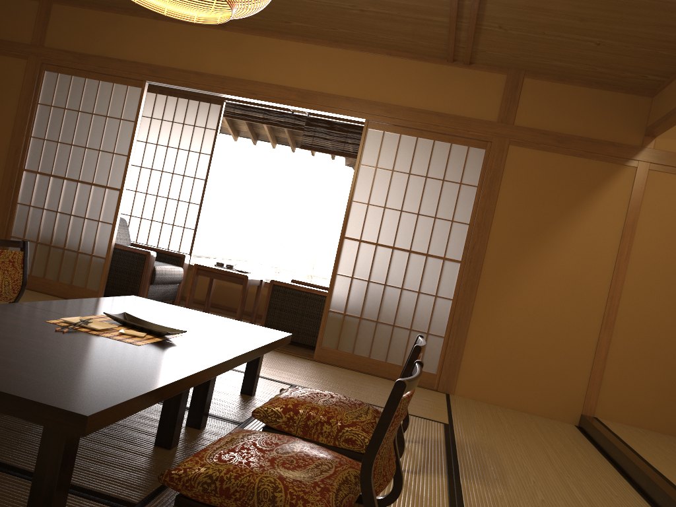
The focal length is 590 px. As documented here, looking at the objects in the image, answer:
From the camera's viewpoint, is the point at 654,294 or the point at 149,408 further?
the point at 654,294

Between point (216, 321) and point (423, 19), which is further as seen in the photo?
point (423, 19)

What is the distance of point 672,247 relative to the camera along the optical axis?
4212 millimetres

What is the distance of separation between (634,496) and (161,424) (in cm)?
228

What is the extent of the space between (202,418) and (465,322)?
2498mm

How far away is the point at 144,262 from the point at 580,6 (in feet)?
12.9

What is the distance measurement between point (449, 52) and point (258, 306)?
2957mm

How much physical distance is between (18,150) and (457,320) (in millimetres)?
3990

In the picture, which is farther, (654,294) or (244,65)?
(244,65)

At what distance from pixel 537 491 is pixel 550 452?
31.7 inches

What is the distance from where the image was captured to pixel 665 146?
4.23 metres

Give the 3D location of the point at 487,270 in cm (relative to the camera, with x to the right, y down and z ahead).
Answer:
(113, 4, 442)

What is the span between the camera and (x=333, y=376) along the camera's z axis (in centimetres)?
416

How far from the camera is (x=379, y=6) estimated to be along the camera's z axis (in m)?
3.83

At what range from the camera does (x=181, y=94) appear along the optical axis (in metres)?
6.65

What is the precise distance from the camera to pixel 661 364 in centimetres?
421

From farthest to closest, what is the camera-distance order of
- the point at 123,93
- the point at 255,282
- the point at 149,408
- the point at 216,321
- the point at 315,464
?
the point at 123,93, the point at 255,282, the point at 216,321, the point at 149,408, the point at 315,464

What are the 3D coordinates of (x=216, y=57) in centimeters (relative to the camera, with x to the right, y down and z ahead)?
(-100, -171, 480)

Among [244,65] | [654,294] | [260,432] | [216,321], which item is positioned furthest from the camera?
[244,65]

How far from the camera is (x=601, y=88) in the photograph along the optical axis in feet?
14.1

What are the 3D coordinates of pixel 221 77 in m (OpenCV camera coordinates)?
(-0.95, -1.53, 4.78)

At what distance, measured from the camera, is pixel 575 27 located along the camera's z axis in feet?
11.6

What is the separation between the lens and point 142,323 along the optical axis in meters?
2.55
